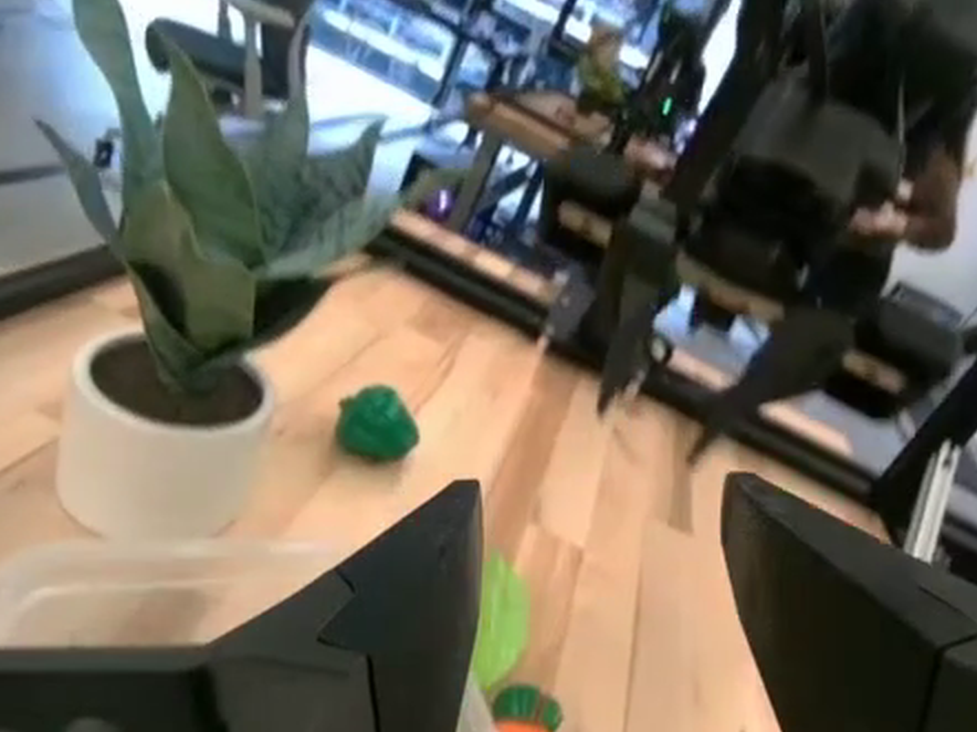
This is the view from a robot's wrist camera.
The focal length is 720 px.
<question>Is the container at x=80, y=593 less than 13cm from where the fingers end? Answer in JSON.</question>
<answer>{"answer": false}</answer>
